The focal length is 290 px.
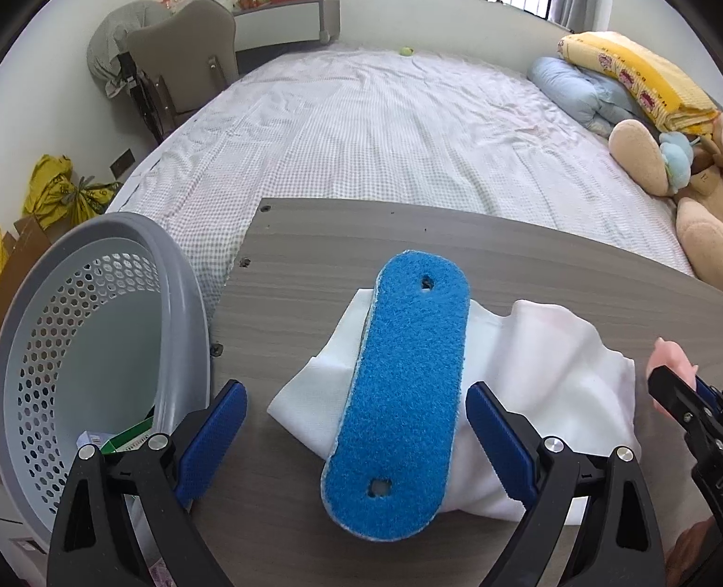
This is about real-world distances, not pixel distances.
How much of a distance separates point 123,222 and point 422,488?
0.775ft

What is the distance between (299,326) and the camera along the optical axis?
5.69 inches

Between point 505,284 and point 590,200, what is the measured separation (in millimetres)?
439

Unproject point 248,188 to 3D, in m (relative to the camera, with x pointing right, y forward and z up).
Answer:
(-0.151, 0.348, 0.143)

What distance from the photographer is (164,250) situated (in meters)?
0.134

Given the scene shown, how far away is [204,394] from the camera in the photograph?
0.369 feet

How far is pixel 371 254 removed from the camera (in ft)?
0.556

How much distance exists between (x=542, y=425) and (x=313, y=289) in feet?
0.463

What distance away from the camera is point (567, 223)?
342 mm

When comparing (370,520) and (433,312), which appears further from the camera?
(433,312)

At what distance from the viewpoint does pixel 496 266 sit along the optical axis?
0.167m

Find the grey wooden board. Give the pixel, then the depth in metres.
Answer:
[333, 234], 0.178 metres

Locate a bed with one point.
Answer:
[380,131]

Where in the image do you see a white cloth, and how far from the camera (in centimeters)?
(554,380), 11.1 centimeters

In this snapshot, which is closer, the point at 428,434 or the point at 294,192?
the point at 428,434

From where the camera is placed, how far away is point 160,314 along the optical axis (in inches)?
9.65

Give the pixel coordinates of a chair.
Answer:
(188, 66)

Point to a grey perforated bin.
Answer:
[99, 347]

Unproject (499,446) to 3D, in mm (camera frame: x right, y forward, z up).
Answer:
(46, 78, -50)

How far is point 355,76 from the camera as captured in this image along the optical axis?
649mm

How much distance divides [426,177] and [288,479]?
0.378m

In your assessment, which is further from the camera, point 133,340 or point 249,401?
point 133,340
